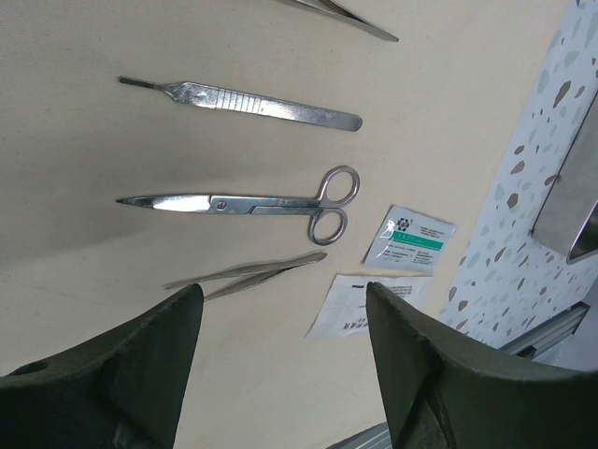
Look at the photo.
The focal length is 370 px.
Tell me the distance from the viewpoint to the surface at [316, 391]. Close to 12.5 inches.
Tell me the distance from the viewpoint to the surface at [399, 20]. Close to 7.5 inches.
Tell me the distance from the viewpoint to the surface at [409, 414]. Close to 3.7 inches.
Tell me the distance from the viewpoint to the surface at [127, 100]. Close to 5.6 inches.
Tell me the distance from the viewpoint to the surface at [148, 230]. Close to 6.7 inches.
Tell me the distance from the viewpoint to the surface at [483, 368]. Close to 2.6 inches.
